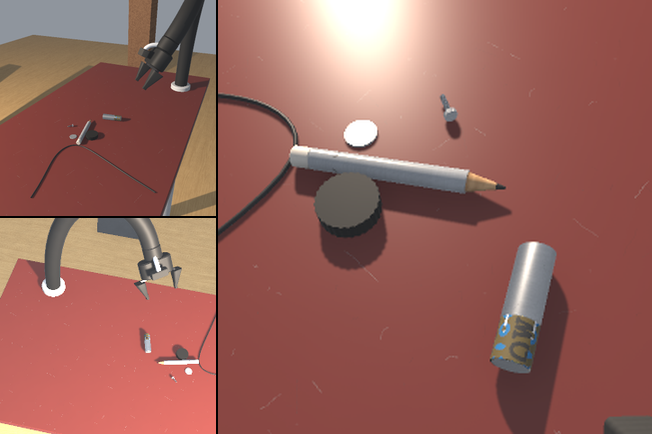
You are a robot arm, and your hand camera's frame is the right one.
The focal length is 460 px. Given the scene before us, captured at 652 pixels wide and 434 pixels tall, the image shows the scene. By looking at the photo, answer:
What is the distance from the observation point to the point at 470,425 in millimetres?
235

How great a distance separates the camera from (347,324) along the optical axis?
0.27m

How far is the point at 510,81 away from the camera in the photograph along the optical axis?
1.192ft

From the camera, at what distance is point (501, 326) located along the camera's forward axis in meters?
0.25

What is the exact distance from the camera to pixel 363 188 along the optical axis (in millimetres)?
304

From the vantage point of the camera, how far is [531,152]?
328 mm

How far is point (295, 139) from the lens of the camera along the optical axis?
34.3 cm

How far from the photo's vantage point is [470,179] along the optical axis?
303 mm

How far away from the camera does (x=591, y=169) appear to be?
318 mm
